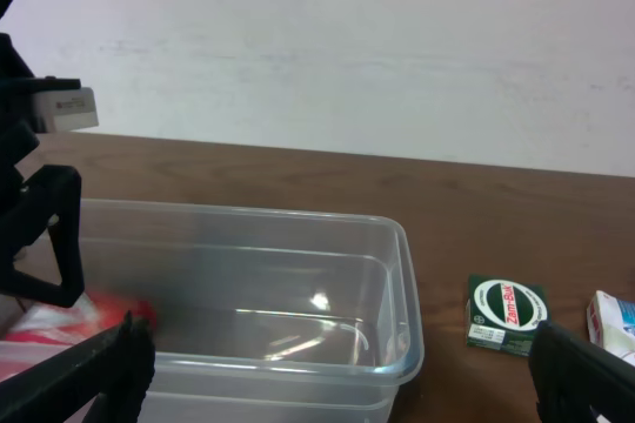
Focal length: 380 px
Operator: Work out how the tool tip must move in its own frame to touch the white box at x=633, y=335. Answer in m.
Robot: right: 0.210 m, then down: 0.124 m, then forward: 0.140 m
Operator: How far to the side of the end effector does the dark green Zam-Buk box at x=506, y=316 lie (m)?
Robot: right: 0.126 m
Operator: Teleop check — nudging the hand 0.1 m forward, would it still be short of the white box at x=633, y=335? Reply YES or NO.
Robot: YES
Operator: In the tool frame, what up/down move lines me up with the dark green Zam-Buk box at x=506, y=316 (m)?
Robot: down: 0.126 m
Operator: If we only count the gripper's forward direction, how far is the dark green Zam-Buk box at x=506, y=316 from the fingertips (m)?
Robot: 0.162 m
